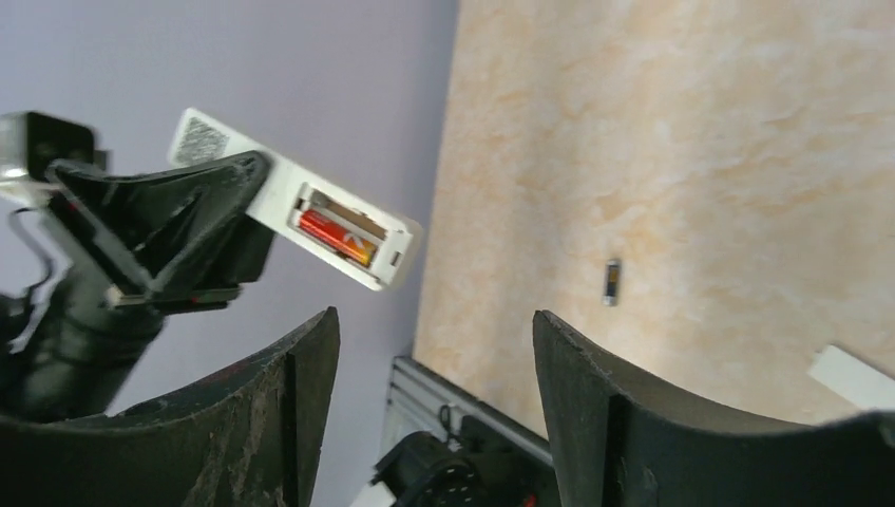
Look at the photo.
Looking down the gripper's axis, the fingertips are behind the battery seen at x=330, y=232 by 7 cm.
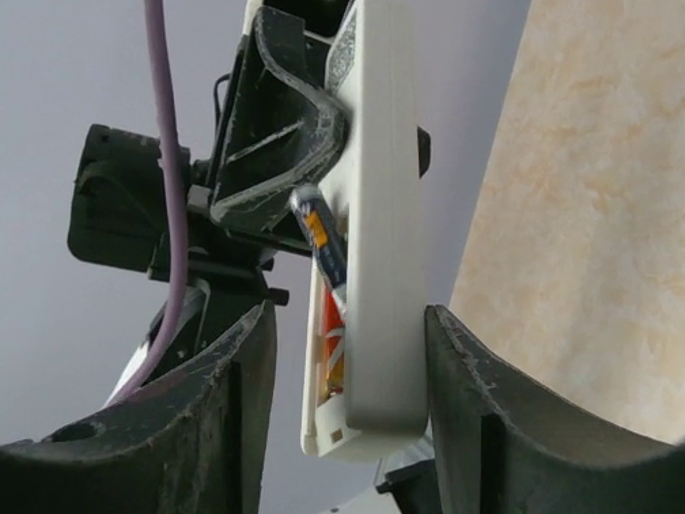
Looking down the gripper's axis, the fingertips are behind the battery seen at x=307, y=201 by 4 cm.
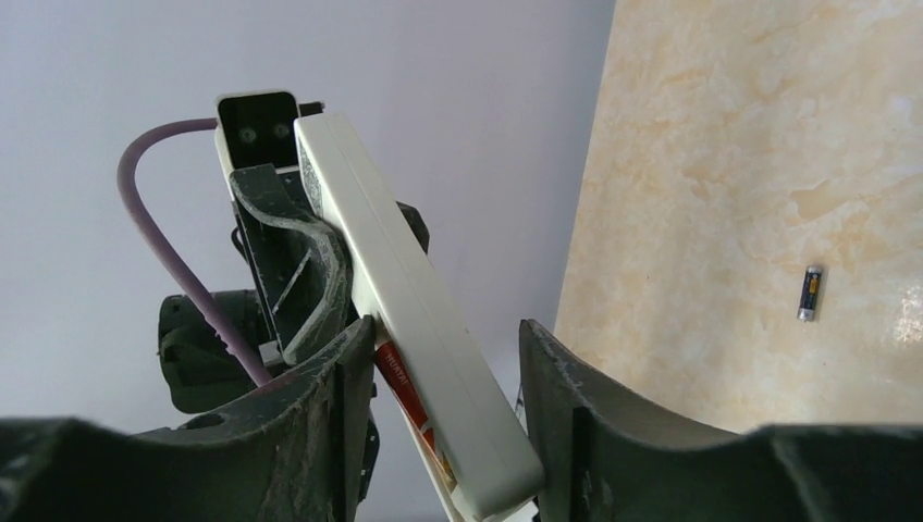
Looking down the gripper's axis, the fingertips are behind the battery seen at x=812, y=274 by 14 cm.
